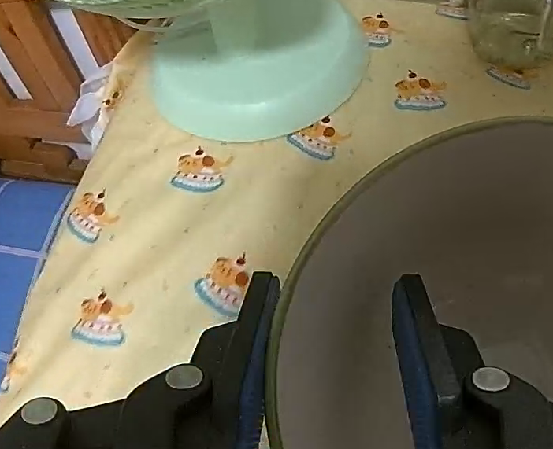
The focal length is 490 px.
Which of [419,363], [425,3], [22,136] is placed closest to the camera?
[419,363]

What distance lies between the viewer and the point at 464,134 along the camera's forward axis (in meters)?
0.114

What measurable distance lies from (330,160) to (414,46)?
0.129m

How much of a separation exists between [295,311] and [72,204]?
0.267 meters

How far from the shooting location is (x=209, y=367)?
9.0 centimetres

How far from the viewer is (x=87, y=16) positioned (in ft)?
1.448

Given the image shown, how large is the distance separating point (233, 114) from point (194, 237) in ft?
0.296

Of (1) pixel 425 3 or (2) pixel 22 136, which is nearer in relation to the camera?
(1) pixel 425 3

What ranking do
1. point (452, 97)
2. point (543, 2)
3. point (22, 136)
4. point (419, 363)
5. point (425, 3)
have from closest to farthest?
point (419, 363)
point (543, 2)
point (452, 97)
point (425, 3)
point (22, 136)

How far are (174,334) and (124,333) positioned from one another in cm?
3.1

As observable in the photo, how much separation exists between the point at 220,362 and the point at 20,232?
701 mm

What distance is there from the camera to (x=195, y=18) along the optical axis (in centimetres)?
36.8

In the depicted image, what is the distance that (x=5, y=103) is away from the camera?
658 mm

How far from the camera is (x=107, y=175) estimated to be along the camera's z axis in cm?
32.8

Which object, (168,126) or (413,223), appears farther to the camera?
(168,126)

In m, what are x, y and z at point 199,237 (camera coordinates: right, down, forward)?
(-0.047, 0.009, 0.296)

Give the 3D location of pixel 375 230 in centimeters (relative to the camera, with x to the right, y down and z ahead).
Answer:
(2.4, 0.2, 11.5)

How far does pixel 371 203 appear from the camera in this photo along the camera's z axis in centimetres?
11.3

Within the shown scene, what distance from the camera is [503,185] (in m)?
0.119

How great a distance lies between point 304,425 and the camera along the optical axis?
99 mm

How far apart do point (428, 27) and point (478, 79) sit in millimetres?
69

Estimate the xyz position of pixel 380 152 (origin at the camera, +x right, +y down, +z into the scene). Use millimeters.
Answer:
(68, -47, 310)
